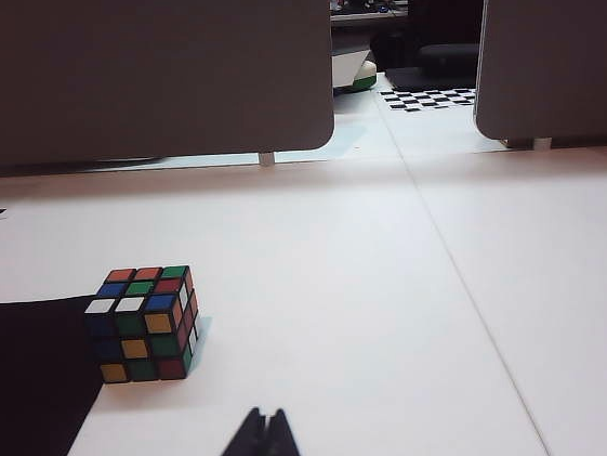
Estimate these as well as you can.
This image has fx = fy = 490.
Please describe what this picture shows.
The picture shows a scrambled puzzle cube with coloured squares beside a black surface on a white table, with dark grey partitions and a black-and-white checkered pattern behind it.
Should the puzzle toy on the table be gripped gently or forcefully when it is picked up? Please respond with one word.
Gently
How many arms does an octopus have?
An octopus has eight arms.
whether the surface at (139, 242) is farther from the viewer than the surface at (88, 290)
(yes/no)
yes
which one is more distant the surface at (305, 186) or the cube at (143, 325)
the surface at (305, 186)
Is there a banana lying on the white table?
No, there is no banana on the table.
